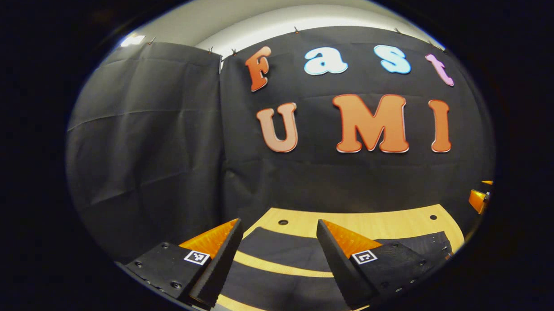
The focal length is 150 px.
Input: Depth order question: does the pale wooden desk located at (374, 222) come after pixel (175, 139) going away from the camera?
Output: no
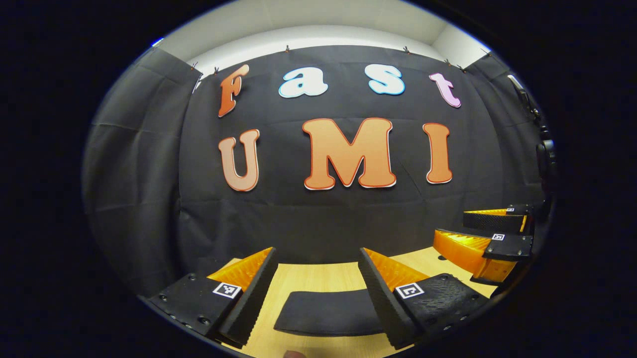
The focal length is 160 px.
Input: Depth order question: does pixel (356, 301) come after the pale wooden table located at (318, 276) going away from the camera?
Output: no
